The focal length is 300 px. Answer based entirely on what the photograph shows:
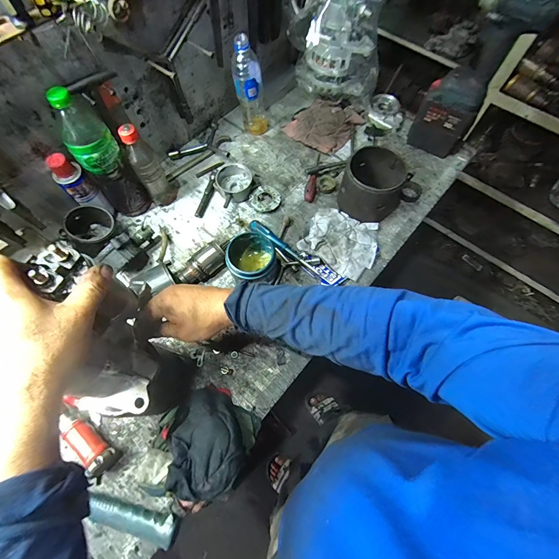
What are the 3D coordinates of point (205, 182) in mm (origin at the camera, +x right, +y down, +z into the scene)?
(-179, -234, 717)

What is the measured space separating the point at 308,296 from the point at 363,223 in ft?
1.170

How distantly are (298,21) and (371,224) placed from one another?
1.661 ft

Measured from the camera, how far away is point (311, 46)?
694mm

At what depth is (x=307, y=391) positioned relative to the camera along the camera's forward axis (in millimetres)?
1313

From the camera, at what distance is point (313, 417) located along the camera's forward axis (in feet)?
4.175

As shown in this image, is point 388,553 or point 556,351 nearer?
point 388,553

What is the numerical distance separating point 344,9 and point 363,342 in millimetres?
723

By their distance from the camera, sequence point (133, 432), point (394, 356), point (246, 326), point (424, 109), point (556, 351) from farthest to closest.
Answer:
point (424, 109) > point (133, 432) > point (246, 326) > point (394, 356) > point (556, 351)

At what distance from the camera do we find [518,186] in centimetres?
125.1

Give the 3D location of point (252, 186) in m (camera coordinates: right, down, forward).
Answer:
(-0.062, -0.215, 0.688)

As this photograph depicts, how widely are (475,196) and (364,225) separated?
101.3 centimetres

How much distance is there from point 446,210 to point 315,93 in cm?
101.4

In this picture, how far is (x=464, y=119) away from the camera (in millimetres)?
658

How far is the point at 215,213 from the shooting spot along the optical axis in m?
0.688

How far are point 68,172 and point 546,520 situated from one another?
0.747 metres

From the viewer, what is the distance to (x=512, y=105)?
1.001 meters

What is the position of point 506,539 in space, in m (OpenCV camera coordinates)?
(0.140, 0.161, 0.183)

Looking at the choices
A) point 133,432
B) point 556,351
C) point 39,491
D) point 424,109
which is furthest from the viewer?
point 424,109

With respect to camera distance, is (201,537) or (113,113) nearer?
(113,113)

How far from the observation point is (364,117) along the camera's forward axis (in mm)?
814

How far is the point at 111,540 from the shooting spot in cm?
46.2

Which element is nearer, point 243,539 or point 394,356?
point 394,356
